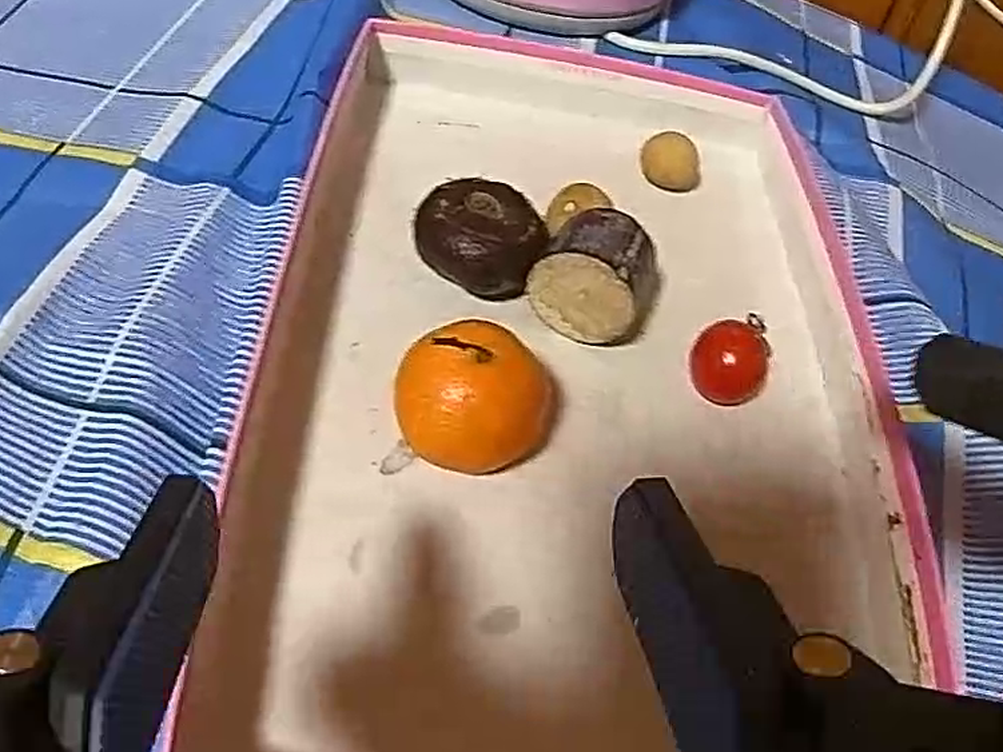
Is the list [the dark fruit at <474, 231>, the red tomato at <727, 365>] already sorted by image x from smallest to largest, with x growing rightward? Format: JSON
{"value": "yes"}
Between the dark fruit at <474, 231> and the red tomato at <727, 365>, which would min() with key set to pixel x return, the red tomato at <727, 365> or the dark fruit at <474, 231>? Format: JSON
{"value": "the dark fruit"}
